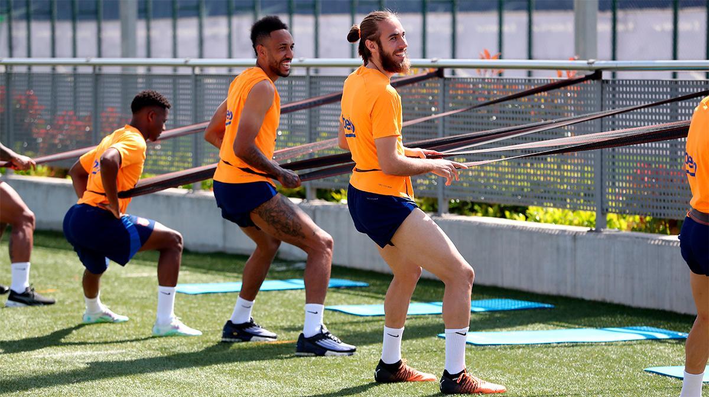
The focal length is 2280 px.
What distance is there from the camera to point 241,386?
12.2 meters

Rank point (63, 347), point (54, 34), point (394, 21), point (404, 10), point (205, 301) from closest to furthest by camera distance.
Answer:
point (394, 21) < point (63, 347) < point (205, 301) < point (404, 10) < point (54, 34)

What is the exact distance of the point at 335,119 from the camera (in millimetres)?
22391

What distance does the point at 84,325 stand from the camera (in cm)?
1591

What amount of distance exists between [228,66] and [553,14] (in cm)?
1401

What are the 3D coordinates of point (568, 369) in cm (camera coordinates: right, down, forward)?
(120, 96, 1280)

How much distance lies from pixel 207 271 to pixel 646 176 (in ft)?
18.5

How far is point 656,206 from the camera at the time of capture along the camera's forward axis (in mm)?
17250

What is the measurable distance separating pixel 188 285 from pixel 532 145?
7756 mm

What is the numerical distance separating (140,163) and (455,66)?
4.73m

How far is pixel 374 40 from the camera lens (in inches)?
452

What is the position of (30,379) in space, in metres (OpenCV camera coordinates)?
(-1.77, 0.99, 12.45)

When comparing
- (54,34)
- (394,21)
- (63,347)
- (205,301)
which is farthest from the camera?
(54,34)

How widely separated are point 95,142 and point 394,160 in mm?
16191

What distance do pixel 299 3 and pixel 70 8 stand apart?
869 cm

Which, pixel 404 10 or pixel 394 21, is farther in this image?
pixel 404 10

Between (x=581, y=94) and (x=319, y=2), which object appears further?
(x=319, y=2)

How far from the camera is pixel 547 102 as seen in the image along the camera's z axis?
1873 cm

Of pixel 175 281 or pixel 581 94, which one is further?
pixel 581 94

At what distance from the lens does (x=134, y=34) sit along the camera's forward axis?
35.5 meters

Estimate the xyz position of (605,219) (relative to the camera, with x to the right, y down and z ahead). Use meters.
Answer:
(1.98, 0.16, 17.89)

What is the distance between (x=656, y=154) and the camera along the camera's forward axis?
17.3 m

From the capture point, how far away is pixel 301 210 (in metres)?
14.2
